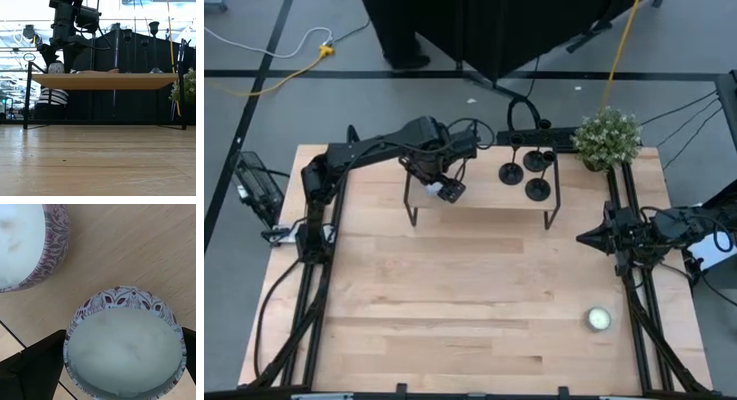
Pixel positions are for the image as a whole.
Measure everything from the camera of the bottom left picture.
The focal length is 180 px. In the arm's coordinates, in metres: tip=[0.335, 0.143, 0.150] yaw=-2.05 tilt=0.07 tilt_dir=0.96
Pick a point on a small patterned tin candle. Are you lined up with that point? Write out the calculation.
Small patterned tin candle: pixel (123, 348)
Spot straight below the gripper: (120, 334)
Error right in the picture ≈ 0.001 m
Error up in the picture ≈ 0.005 m (as if seen from straight overhead; perspective puts the point's pixel below the landing spot)
Picture right, in the arm's axes = (cos(yaw), sin(yaw)) = (cos(-2.05), sin(-2.05)) = (-0.461, -0.887)
Picture up, in the arm's axes = (-sin(yaw), cos(yaw)) = (0.887, -0.461)
Move = error right × picture right + error up × picture up = 0.001 × (-0.461, -0.887) + 0.005 × (0.887, -0.461) = (0.004, -0.003) m
Target = tip + move = (0.335, 0.143) + (0.004, -0.003) = (0.339, 0.140) m
Distance to move = √(0.004² + (-0.003)²) = 0.005 m
Lined up (within 0.02 m)? 0.005 < 0.02, so yes
